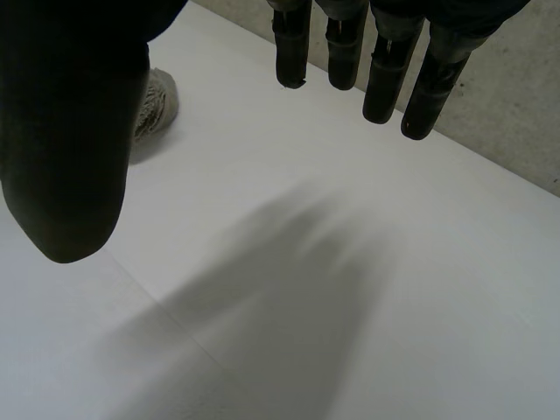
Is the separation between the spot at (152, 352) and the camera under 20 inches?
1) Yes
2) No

1) Yes

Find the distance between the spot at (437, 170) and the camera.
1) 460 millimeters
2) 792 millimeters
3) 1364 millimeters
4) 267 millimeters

1) 460 millimeters

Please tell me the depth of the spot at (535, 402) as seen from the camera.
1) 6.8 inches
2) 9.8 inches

2) 9.8 inches

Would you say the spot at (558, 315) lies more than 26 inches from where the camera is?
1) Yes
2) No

2) No

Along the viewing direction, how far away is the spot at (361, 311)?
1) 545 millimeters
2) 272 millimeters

2) 272 millimeters

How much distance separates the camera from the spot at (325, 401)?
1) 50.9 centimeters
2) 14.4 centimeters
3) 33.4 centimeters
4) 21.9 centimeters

4) 21.9 centimeters

